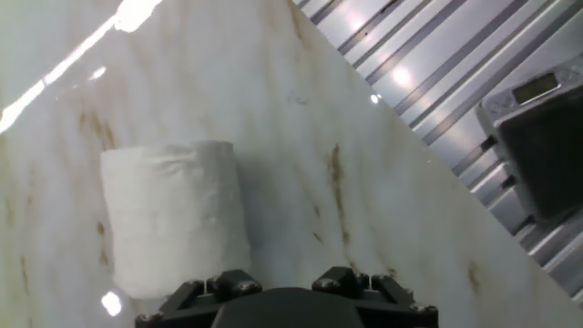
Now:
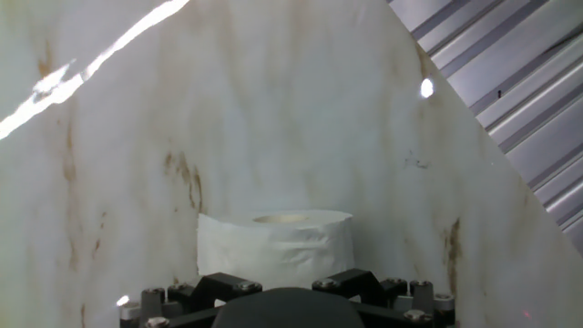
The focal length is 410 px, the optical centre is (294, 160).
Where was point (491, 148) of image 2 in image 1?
[359, 82]
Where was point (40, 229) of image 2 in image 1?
out of view
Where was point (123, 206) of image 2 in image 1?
[46, 164]
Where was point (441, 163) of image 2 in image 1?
[319, 99]
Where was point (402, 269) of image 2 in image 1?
[295, 192]
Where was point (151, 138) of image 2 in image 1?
[63, 101]
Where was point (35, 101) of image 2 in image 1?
out of view
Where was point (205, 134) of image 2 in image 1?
[111, 93]
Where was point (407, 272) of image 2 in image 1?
[299, 195]
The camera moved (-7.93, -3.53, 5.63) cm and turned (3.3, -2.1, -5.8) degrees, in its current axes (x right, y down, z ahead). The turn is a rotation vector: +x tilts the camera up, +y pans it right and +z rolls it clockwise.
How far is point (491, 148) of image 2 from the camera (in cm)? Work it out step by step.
Match in image 1: (359, 82)
Lens distortion: small
With the camera's turn undone = (359, 82) rotated by (-3.3, 2.1, 5.8) degrees = (380, 113)
Shift in x = 380 − 491 = -111 px
Pixels from centre = 380 − 294 = 86 px
Depth = (focal length × move right − pixels from centre × move ahead) ÷ shift = (410 × (-7.93) − 86 × 5.63) ÷ (-111) = (-3251.3 − 484.18) ÷ (-111) = -3735.48 ÷ (-111) = 33.7 cm
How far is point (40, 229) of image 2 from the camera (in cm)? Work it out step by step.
Match in image 1: out of view, so can't triangulate
Depth by eye ≈ 35.6 cm
